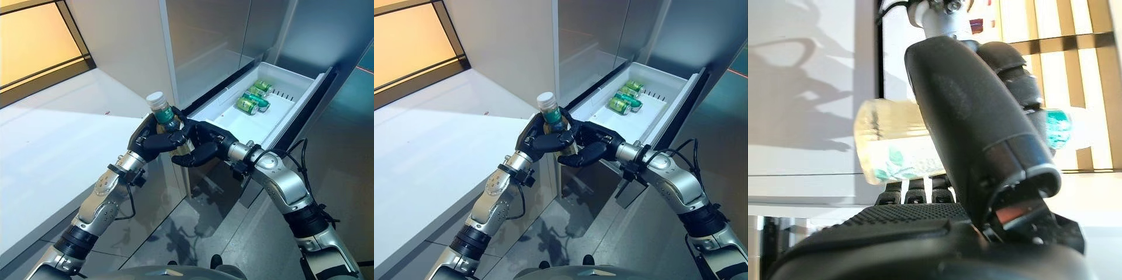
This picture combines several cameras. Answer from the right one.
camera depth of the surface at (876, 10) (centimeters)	32.9
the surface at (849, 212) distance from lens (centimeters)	29.7
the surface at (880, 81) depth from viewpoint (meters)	0.317
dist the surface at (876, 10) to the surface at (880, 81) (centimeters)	13.6
